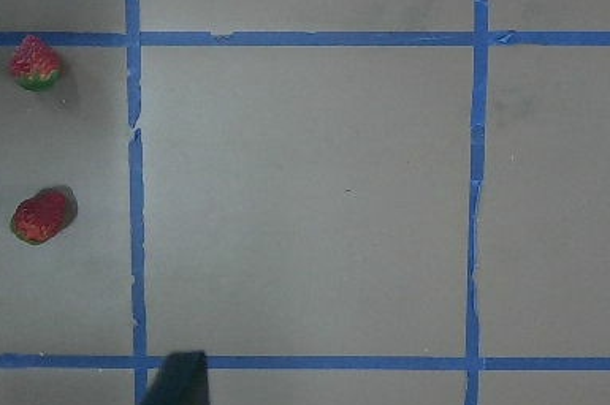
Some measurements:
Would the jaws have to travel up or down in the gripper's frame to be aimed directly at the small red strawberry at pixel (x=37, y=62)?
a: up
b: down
a
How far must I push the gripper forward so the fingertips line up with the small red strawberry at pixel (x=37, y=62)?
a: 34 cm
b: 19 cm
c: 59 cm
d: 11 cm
a
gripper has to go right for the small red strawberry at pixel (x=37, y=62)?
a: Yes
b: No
b
